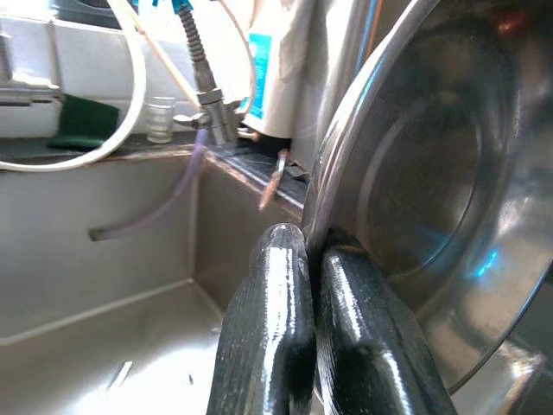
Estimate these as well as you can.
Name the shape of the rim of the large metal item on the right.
round, curved

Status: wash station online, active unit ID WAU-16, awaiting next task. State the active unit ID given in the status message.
WAU-16

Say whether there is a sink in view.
Yes, there is a metal sink in view.

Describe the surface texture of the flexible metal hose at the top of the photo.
ribbed, with ring-like ridges

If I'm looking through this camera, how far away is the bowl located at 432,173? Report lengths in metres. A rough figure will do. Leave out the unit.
0.14

